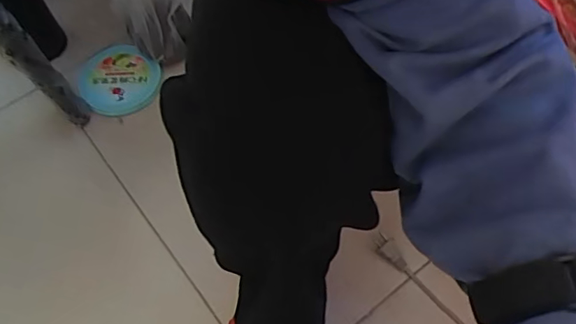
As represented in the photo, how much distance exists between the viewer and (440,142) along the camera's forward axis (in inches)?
11.58

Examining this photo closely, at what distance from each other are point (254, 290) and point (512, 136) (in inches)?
12.22

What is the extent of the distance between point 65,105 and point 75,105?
23 mm

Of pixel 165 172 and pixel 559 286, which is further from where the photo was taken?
pixel 165 172

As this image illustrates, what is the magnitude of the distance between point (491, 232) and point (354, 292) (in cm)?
41.0

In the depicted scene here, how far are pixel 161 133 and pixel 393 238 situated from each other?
37.9 centimetres

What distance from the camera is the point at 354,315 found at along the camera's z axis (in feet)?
2.166

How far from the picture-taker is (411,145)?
0.946ft

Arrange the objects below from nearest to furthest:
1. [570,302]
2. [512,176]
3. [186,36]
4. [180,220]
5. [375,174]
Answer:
[570,302]
[512,176]
[375,174]
[180,220]
[186,36]

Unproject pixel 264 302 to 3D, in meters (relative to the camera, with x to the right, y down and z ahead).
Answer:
(-0.023, 0.139, 0.518)

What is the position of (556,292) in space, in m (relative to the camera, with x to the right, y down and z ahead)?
(0.131, 0.064, 0.257)

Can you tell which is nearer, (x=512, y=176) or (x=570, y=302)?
(x=570, y=302)

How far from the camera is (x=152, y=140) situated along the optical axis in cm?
78.5

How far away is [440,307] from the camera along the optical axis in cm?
66.1

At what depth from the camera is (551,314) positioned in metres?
0.252

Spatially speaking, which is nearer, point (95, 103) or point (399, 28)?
point (399, 28)

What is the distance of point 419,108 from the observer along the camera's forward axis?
0.881 feet

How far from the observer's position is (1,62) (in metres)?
0.935

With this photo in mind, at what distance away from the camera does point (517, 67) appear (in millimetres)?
284

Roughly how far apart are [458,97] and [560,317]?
11.8 cm

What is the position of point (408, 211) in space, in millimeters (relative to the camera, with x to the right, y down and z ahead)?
(71, 29, 309)

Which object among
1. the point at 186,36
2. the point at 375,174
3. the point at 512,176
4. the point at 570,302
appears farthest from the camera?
the point at 186,36

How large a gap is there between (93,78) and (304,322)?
1.721ft
